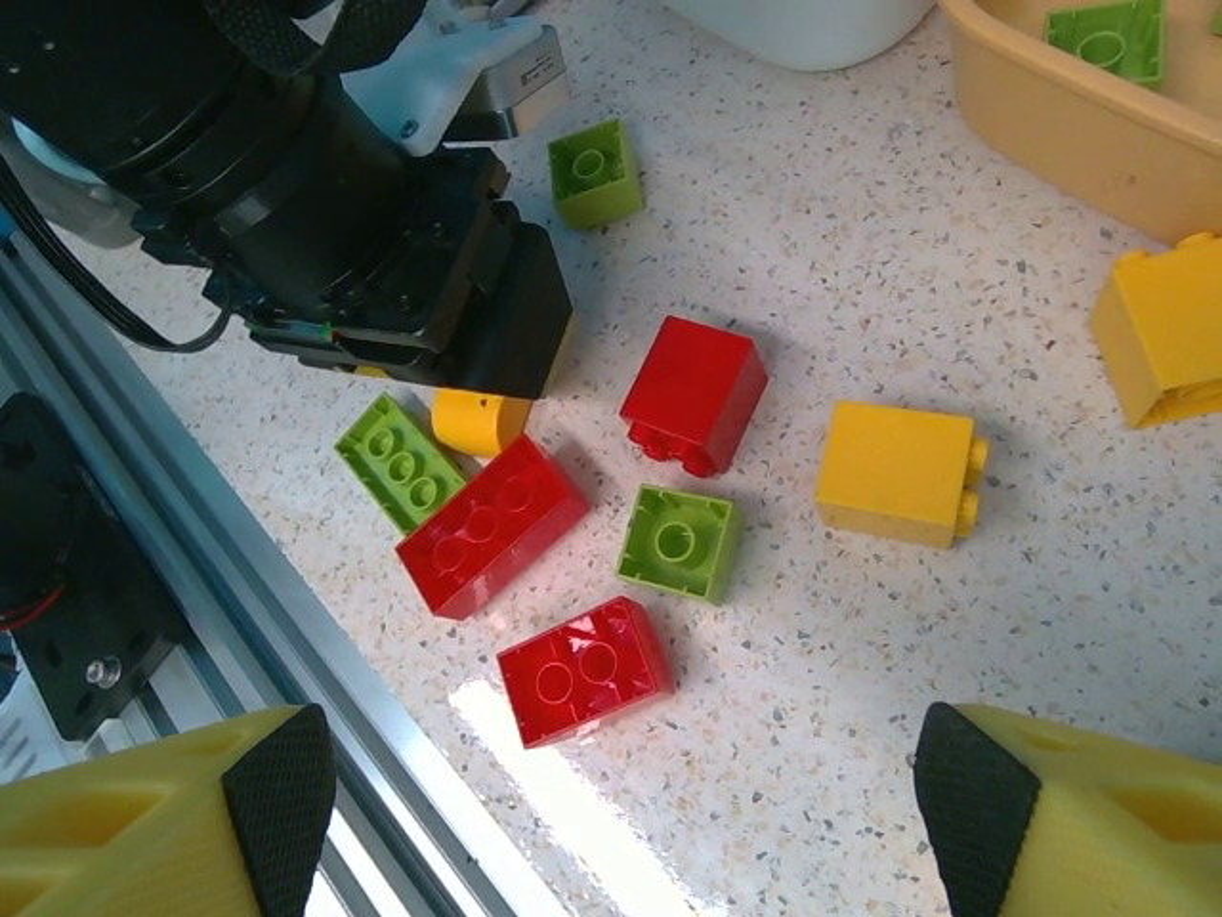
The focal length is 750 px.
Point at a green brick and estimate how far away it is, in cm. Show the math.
Pixel: (680, 545)
Edge pixels: (628, 527), (735, 556)
Span in pixels = √((735 - 628)² + (556 - 527)²) = 111 px
Real span ≈ 3.5 cm
Distance = focal length × real span / span in pixels = 750 × 3.5 / 111 = 23.6 cm
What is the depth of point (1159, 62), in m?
0.221
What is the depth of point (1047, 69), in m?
0.193
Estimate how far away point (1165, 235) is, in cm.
22.1
